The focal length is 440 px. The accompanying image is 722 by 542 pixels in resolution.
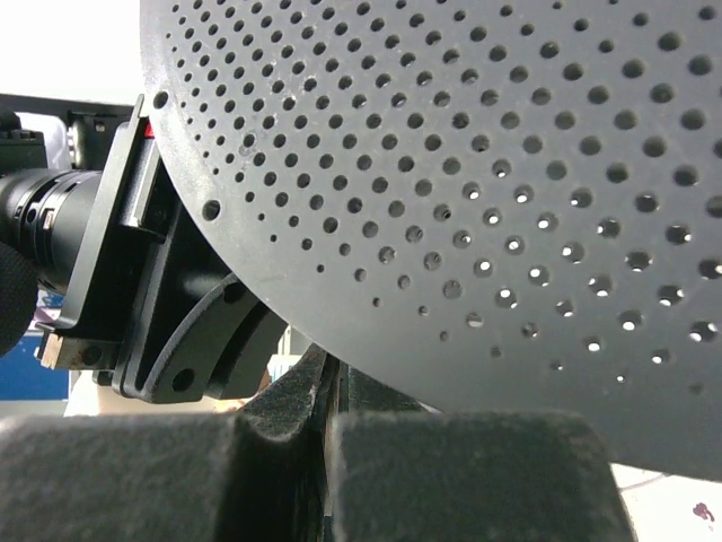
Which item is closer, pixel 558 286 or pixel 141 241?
pixel 558 286

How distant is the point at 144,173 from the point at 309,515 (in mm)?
113

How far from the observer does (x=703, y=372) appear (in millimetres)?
42

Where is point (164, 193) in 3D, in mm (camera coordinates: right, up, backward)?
(-62, 25, -135)

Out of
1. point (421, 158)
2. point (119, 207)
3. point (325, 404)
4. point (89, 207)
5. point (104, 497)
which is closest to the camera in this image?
point (104, 497)

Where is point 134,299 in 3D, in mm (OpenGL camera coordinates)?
(-72, -8, -138)

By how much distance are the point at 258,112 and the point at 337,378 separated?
56mm

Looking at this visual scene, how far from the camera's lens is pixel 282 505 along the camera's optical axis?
55 mm

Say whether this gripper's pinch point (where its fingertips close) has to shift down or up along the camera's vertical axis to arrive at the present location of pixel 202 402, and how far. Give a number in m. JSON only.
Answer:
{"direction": "down", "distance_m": 0.027}

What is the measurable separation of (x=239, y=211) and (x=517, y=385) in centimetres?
4.8

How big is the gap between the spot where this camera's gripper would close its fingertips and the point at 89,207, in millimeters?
101

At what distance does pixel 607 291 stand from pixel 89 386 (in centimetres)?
15.7

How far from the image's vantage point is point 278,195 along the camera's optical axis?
2.69 inches

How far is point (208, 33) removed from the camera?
8.3 centimetres

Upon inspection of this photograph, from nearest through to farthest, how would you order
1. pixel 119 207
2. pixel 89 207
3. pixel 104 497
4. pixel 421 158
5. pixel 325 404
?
pixel 104 497 < pixel 421 158 < pixel 325 404 < pixel 119 207 < pixel 89 207

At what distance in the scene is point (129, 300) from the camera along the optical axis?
0.459 feet

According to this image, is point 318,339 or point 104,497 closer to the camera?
point 104,497

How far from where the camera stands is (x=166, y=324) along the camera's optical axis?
13.6cm

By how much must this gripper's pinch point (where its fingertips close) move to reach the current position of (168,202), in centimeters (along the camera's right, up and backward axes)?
(-5.5, 4.2, 1.3)

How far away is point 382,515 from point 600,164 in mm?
43

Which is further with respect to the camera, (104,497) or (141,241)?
(141,241)

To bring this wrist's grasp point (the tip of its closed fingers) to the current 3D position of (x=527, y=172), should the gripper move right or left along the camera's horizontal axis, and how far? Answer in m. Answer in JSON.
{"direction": "right", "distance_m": 0.025}

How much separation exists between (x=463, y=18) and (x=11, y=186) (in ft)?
0.66

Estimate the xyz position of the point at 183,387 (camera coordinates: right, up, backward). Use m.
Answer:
(-0.057, -0.036, -0.139)

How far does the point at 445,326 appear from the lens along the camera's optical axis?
0.05 meters

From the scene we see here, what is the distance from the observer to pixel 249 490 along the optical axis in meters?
0.04

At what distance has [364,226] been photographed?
6.1 centimetres
